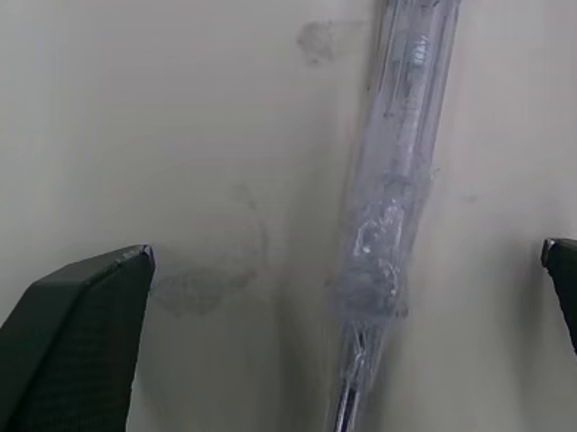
### Find how much deeper pixel (308, 65) is than pixel (119, 377) in this image. No need to be exact.
roughly 32 mm

### What is the direct line distance between pixel (119, 377) and pixel (399, 78)? No need to be exact.
roughly 72 mm

### Along the viewing direction, how far away is pixel (514, 340)? No need to be exact.
roughly 106 mm

